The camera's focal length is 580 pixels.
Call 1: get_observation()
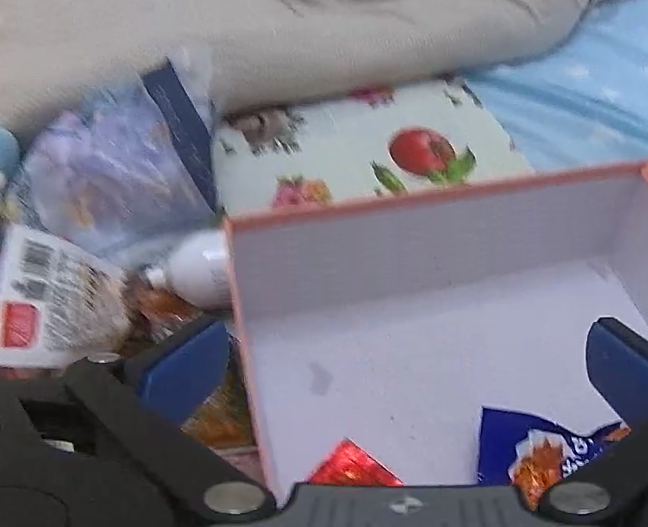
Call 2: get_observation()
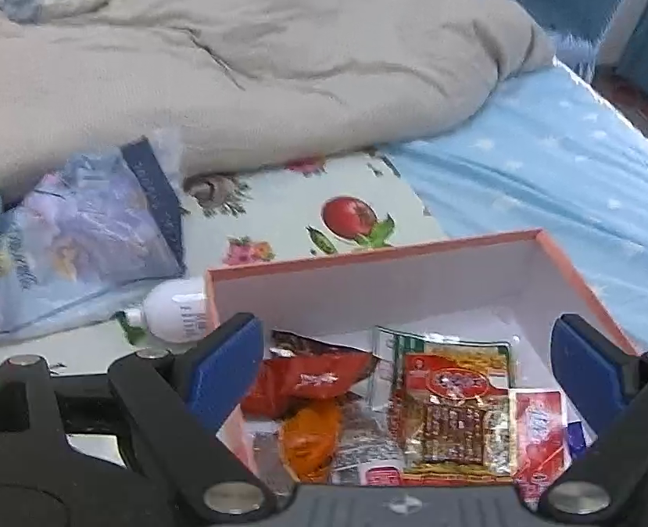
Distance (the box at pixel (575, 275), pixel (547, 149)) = 41.9 centimetres.
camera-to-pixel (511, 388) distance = 52.4 centimetres.
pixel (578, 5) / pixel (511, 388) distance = 161.2 centimetres.
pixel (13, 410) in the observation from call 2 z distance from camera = 8.9 centimetres.
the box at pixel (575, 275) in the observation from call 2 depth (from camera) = 52.2 centimetres.
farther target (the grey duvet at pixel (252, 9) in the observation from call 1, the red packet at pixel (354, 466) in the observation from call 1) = The grey duvet.
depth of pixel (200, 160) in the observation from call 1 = 44.5 centimetres.
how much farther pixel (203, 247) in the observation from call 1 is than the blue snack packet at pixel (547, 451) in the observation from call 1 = 6.8 centimetres.
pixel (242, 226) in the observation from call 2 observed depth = 65.9 centimetres.
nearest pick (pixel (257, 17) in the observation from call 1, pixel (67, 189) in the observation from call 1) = Pixel (67, 189) in the observation from call 1.
